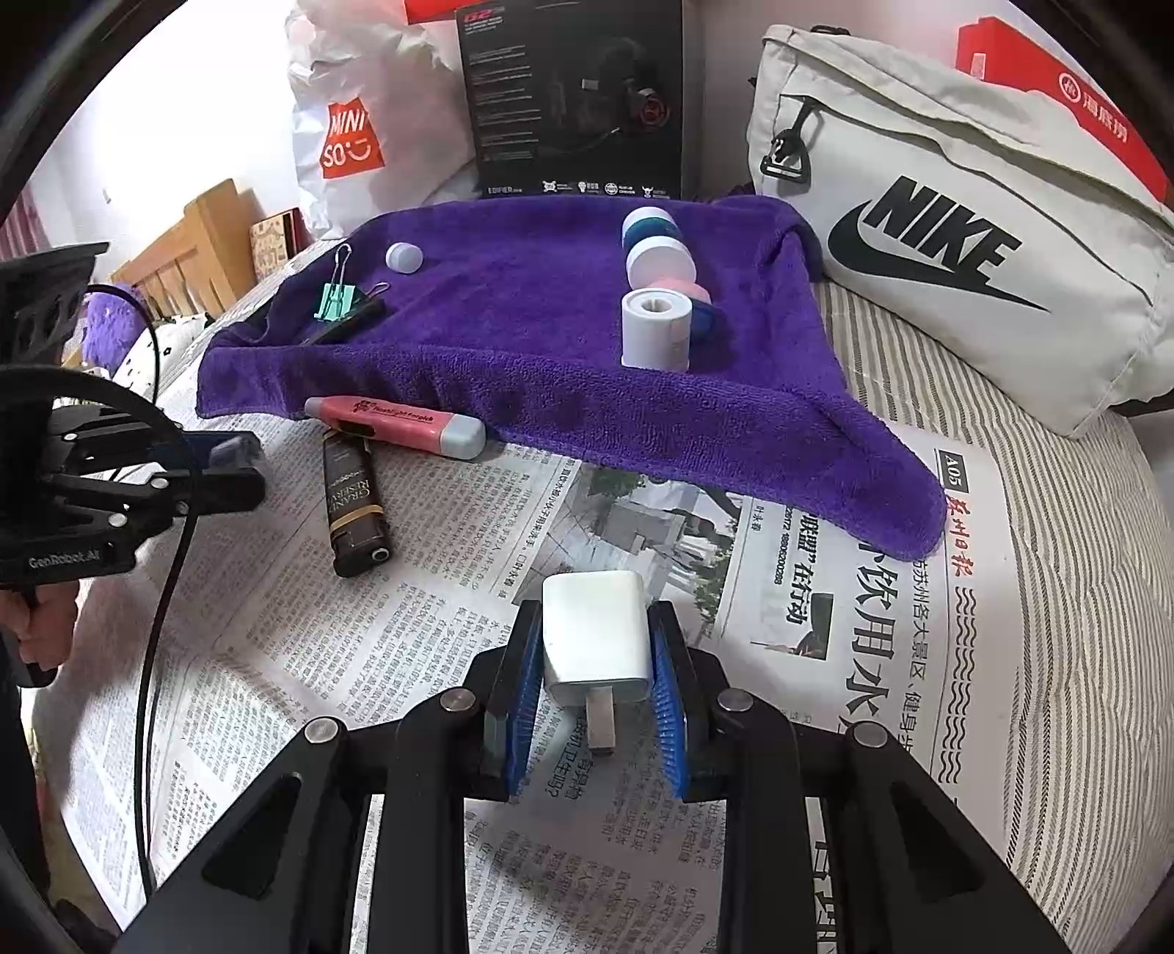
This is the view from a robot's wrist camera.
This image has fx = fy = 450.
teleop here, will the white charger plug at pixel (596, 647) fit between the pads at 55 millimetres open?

Yes

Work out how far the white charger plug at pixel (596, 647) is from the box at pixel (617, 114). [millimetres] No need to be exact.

406 millimetres

